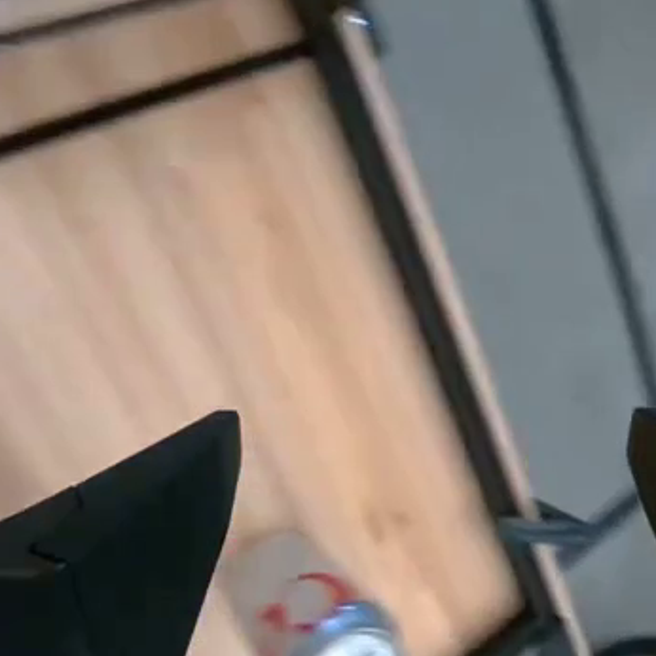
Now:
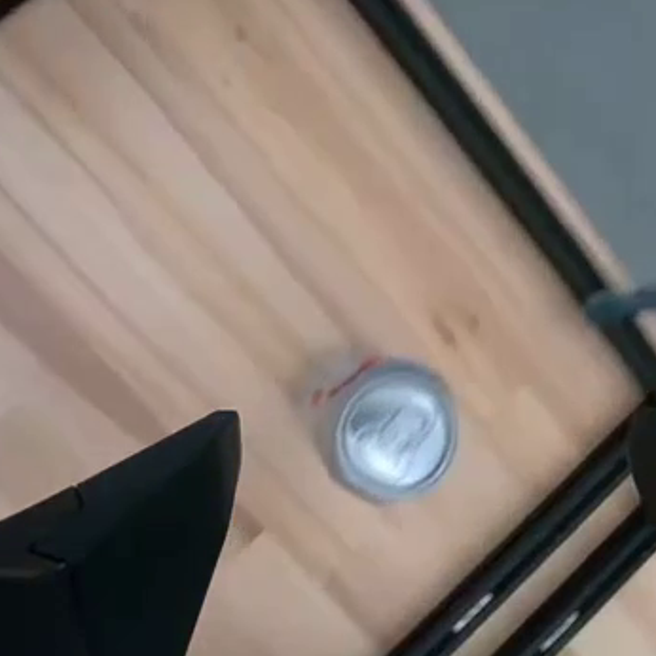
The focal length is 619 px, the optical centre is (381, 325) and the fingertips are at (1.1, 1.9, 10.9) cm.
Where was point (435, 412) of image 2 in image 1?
[390, 653]
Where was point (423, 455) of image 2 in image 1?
out of view
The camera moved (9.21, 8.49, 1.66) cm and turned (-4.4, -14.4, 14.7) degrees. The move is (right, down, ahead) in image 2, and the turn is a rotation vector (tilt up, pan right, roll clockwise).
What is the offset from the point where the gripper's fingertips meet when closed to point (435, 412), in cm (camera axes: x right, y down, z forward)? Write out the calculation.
In image 1: (390, 653)
Lens distortion: small
With the camera's turn undone = (390, 653) rotated by (4.4, 14.4, -14.7) degrees = (625, 577)
Disparity in x = 625 - 435 = 190 px
Pixels from centre = 625 - 381 = 244 px
Depth = (focal length * move right - pixels from centre * move ahead) / disparity = (619 * 9.21 - 244 * 1.66) / 190 = (5700.99 - 405.04) / 190 = 5295.95 / 190 = 27.9 cm
Right of the camera = (x - centre x) * depth / focal length = (435 - 381) * 27.9 / 619 = 2.4 cm
Down from the camera = (y - centre y) * depth / focal length = (412 - 325) * 27.9 / 619 = 3.9 cm
From the fingertips = (right, down, depth) - fingertips = (2.4, 3.9, 27.9) - (1.1, 1.9, 10.9) = (1.3, 2.0, 17.0) cm
Between the fingers? no
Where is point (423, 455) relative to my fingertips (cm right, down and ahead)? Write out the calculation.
In image 1: out of view, so can't triangulate
Estimated depth ~ 26.8 cm
Right of the camera = (x - centre x) * depth / focal length = (423 - 381) * 26.8 / 619 = 1.8 cm
Down from the camera = (y - centre y) * depth / focal length = (455 - 325) * 26.8 / 619 = 5.6 cm
From the fingertips = (right, down, depth) - fingertips = (1.8, 5.6, 26.8) - (1.1, 1.9, 10.9) = (0.7, 3.7, 15.9) cm
Between the fingers? no
